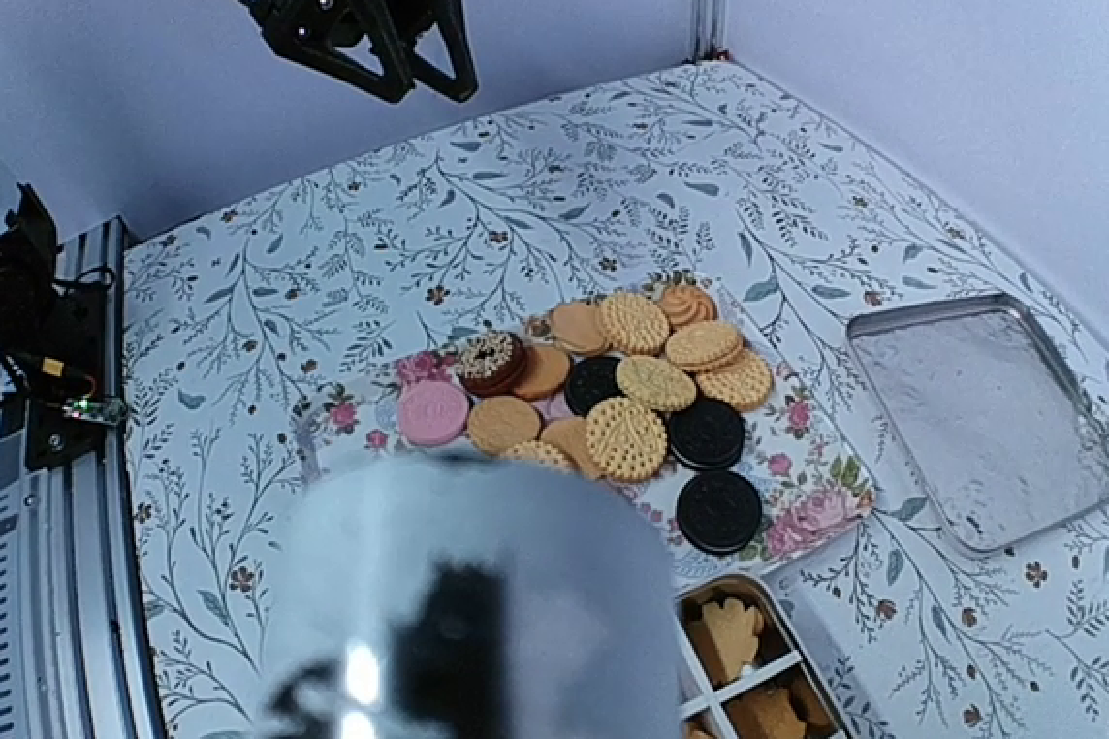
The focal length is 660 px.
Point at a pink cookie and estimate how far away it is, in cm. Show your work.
Position in the image: (435, 408)
Endpoints: (400, 413), (468, 413)
Apparent span = 468 - 400 = 68 px
Real span: about 4.2 cm
Depth = focal length * real span / apparent span = 660 * 4.2 / 68 = 40.8 cm
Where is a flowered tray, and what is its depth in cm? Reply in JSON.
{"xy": [813, 485], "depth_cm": 34.0}
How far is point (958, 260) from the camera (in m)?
0.445
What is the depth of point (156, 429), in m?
0.421
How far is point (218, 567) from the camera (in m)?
0.351
